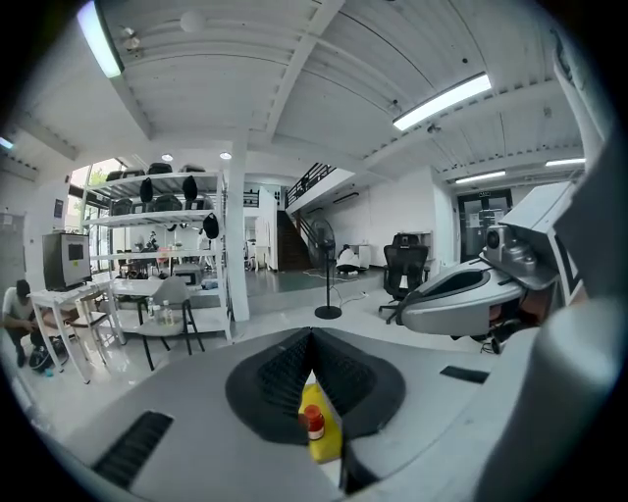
> distance camera the surface at (444,257)
9.9 ft.
> Guess how far the surface at (183,203) is from the lens.
4.6 ft.
> Distance between the surface at (409,318) and the surface at (313,288) please
8.5 ft.
